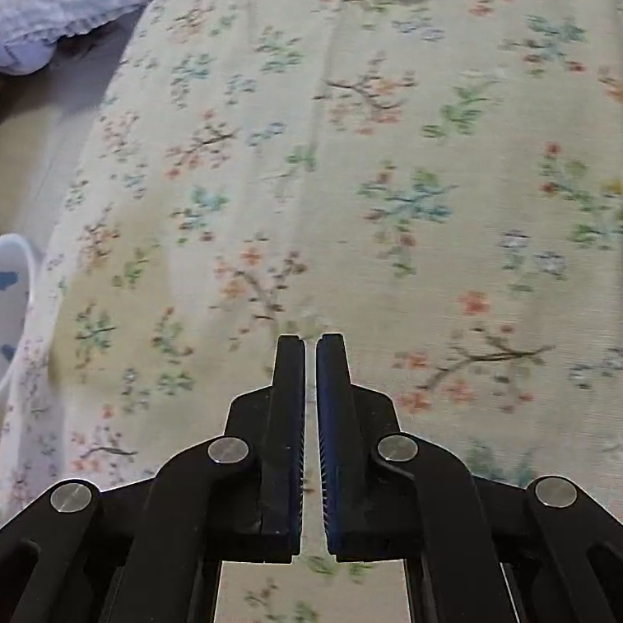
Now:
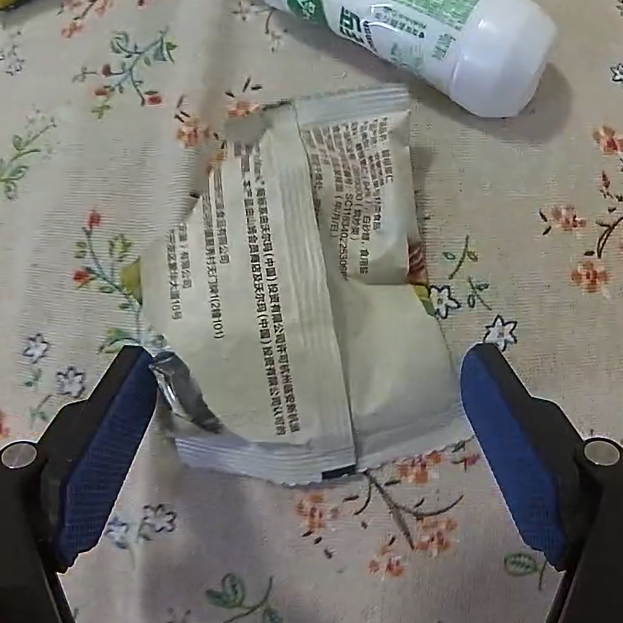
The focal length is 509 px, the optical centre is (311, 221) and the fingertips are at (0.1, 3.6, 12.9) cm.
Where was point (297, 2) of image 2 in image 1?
out of view
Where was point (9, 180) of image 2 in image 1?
[461, 120]
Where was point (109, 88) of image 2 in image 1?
[537, 57]
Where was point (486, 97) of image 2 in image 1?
out of view
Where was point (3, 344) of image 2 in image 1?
[479, 240]
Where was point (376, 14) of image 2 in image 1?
out of view
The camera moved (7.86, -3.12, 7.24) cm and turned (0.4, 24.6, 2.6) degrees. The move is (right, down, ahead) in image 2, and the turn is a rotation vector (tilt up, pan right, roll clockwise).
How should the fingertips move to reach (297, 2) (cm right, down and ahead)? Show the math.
In image 1: out of view, so can't triangulate
Estimated depth ≈ 15.0 cm
Right of the camera ≈ -0.4 cm
Down from the camera ≈ -6.9 cm
Offset = (right, down, depth) - fingertips = (-0.4, -6.9, 15.0) - (0.1, 3.6, 12.9) = (-0.5, -10.5, 2.1) cm
Between the fingers? no
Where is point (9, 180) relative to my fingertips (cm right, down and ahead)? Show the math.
In image 1: (461, 120)
Lens distortion: too large to triangulate
Estimated depth ≈ 16.4 cm
Right of the camera ≈ -11.2 cm
Down from the camera ≈ -1.5 cm
Offset = (right, down, depth) - fingertips = (-11.2, -1.5, 16.4) - (0.1, 3.6, 12.9) = (-11.3, -5.1, 3.5) cm
Between the fingers? no
